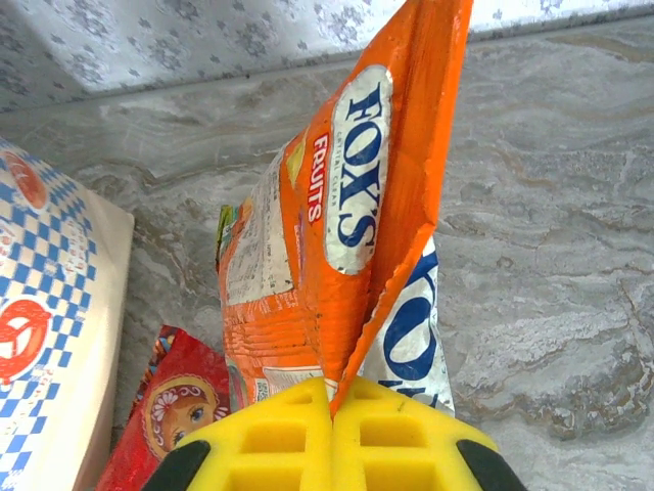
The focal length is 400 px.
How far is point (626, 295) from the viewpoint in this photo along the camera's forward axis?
0.344m

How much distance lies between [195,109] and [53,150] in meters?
0.203

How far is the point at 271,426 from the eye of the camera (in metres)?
0.071

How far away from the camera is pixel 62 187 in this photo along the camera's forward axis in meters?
0.337

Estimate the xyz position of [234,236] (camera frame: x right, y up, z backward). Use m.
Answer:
(-0.040, 0.004, -0.168)

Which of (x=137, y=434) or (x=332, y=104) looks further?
(x=137, y=434)

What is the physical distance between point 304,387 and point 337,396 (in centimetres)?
1.2

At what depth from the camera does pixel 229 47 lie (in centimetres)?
49.5

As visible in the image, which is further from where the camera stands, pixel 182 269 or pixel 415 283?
pixel 182 269

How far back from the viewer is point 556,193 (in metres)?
0.386

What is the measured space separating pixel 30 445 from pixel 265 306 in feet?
0.920

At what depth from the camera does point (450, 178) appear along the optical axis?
0.412 meters

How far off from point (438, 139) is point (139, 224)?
45.9 cm

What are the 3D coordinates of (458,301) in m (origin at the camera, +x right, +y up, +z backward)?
(0.120, -0.051, -0.367)

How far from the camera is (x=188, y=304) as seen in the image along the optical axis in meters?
0.413

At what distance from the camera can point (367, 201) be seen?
7.8cm

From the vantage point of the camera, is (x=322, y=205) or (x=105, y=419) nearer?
(x=322, y=205)

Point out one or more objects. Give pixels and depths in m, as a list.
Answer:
- orange packet (337,235): 0.078 m
